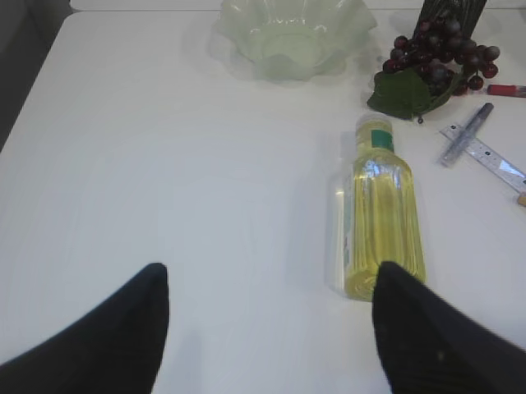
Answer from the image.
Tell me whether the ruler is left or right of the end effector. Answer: right
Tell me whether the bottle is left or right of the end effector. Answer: right
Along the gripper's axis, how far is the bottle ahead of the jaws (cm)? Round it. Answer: 23 cm
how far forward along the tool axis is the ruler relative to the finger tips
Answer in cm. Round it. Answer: 37 cm
